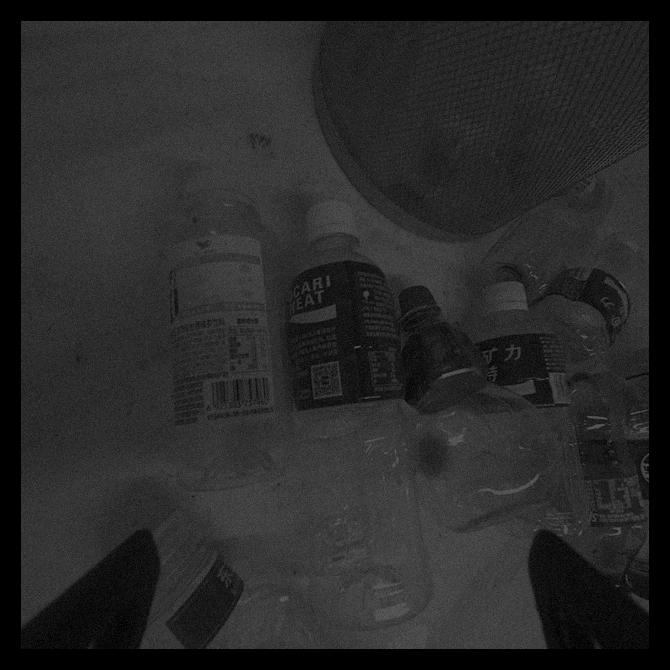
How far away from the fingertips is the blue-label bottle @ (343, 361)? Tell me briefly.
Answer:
Approximately 10.0cm.
